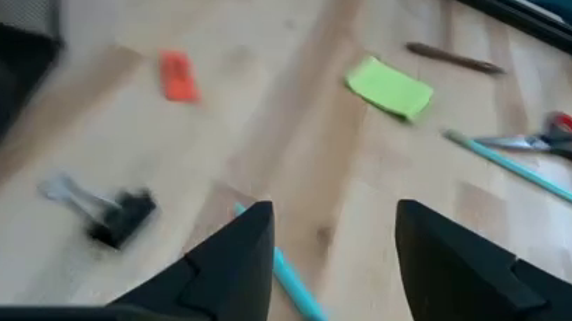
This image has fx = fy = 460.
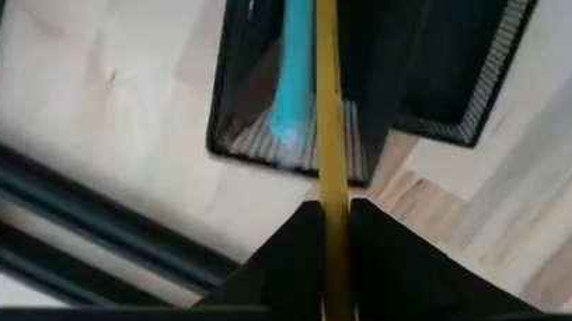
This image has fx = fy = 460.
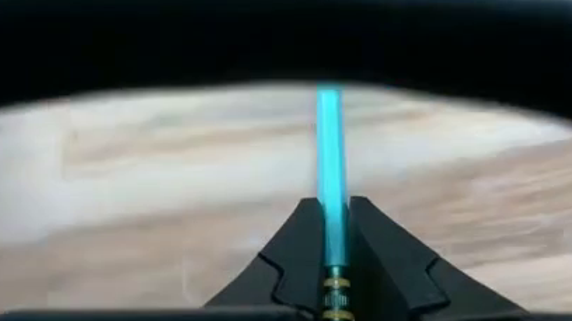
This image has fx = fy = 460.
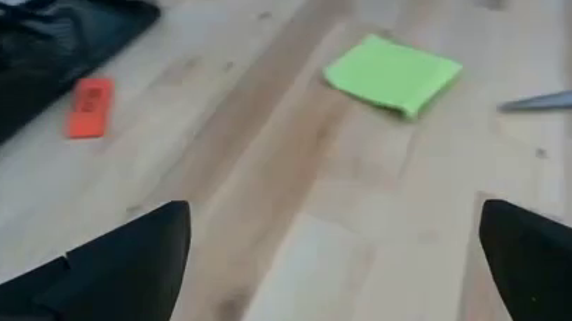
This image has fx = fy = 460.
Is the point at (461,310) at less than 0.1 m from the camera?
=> No
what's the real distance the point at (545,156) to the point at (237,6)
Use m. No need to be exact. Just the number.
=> 0.27
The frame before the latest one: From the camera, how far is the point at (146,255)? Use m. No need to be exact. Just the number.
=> 0.13
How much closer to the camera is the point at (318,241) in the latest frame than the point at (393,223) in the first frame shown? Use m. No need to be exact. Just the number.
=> 0.08
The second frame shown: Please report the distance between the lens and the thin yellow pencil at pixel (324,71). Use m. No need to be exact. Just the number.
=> 0.12
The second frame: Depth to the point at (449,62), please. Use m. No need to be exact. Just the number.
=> 0.22
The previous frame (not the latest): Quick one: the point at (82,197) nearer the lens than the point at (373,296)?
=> No
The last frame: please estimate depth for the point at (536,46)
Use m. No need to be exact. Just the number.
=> 0.36
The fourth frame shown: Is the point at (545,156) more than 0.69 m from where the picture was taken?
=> No
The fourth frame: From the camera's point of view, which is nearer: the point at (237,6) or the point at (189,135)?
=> point at (189,135)
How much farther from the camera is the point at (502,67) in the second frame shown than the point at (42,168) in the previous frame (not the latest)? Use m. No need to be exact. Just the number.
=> 0.07
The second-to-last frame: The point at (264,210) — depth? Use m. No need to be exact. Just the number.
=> 0.13
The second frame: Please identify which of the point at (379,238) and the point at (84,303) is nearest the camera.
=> point at (379,238)
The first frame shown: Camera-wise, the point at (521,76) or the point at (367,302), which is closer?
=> point at (367,302)
